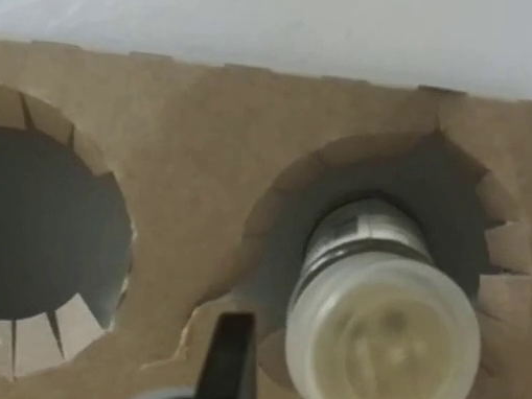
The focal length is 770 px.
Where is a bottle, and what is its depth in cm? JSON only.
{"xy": [380, 327], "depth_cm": 17.8}
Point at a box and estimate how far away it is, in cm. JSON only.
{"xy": [182, 207], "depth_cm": 20.9}
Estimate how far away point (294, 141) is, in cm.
20.4
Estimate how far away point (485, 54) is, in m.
0.270
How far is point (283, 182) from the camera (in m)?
0.210
